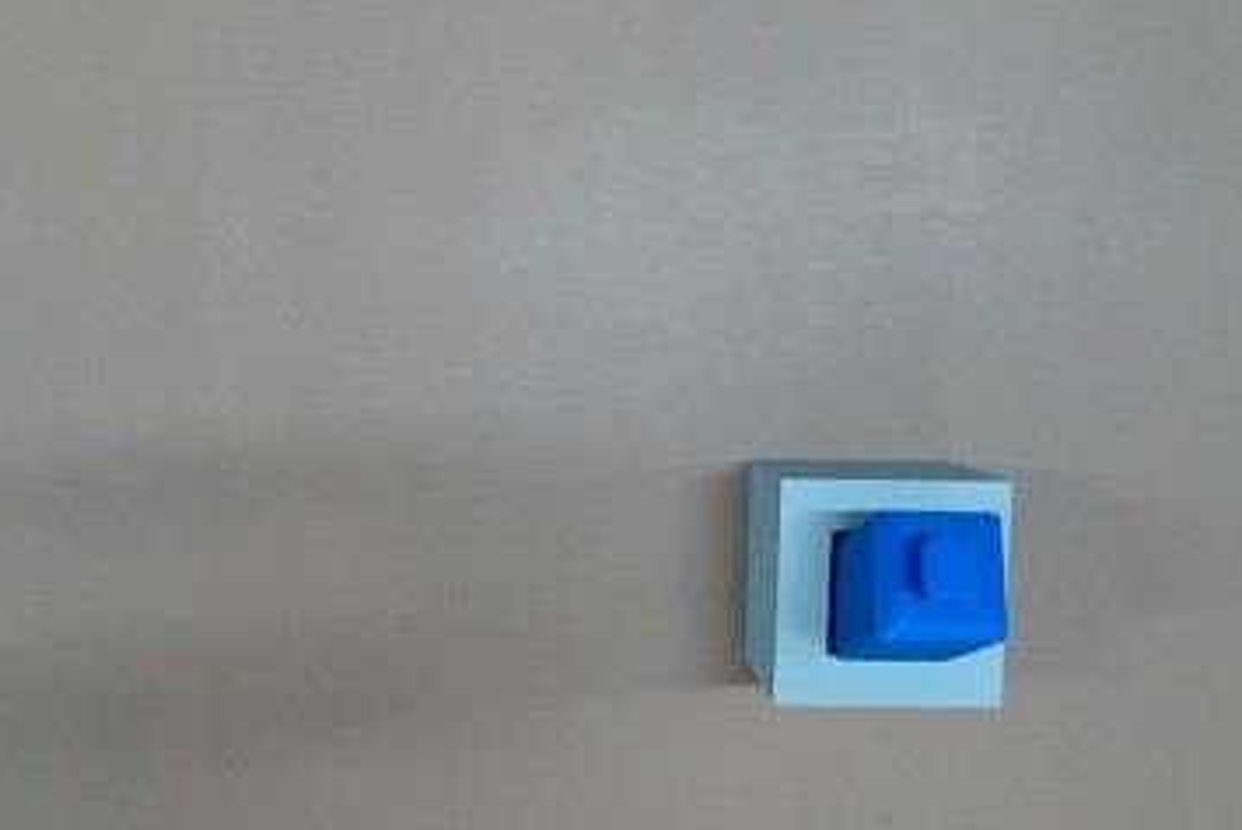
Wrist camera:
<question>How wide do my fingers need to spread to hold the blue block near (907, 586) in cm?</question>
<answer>6.4cm</answer>
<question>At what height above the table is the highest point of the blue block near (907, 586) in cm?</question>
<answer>14.4cm</answer>
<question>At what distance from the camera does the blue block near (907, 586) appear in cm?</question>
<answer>47.3cm</answer>
